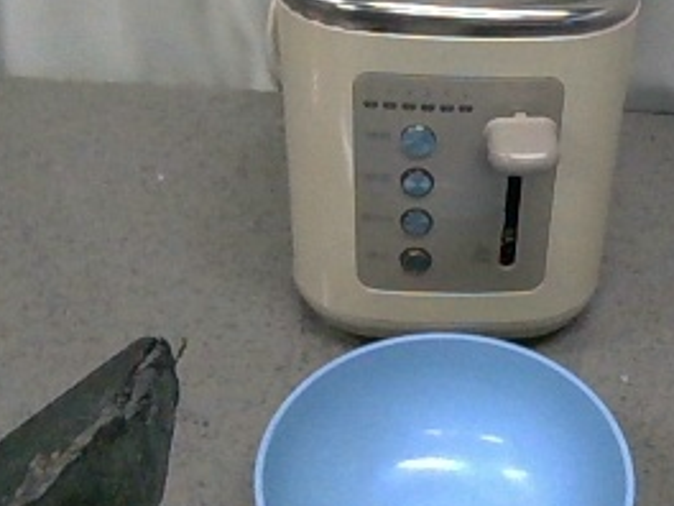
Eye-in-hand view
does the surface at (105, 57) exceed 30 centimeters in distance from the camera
Yes
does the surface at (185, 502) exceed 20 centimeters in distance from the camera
Yes
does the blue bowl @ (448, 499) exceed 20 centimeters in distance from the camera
Yes
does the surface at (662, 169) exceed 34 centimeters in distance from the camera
Yes
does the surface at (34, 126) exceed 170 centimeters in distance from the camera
No
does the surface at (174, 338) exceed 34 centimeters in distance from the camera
Yes
